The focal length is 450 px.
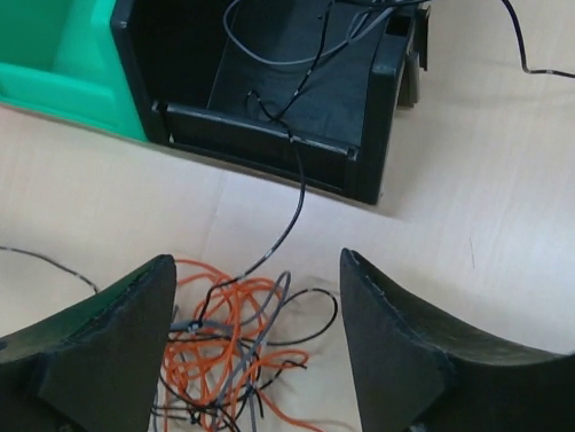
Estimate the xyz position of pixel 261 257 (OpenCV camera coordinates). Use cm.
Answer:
(-1.4, 2.1, 23.7)

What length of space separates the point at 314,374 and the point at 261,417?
0.118ft

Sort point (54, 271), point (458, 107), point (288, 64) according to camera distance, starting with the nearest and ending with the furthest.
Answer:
point (458, 107) → point (288, 64) → point (54, 271)

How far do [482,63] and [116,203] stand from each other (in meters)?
0.21

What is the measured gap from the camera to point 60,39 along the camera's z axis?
28.5cm

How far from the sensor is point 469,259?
0.682ft

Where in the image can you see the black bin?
(305, 76)

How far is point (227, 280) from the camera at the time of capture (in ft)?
0.79

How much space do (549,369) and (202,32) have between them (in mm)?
226

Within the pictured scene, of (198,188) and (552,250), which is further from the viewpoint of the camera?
(198,188)

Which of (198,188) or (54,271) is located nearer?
(198,188)

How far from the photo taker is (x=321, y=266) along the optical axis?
228 mm

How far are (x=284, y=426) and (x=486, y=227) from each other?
0.14 metres

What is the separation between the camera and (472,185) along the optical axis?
210 millimetres

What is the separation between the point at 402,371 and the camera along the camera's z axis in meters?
0.08

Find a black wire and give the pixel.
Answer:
[301,201]

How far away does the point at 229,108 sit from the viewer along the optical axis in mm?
248

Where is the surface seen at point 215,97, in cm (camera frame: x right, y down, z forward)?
(-4.0, -6.6, 25.0)

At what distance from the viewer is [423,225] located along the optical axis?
21.5cm
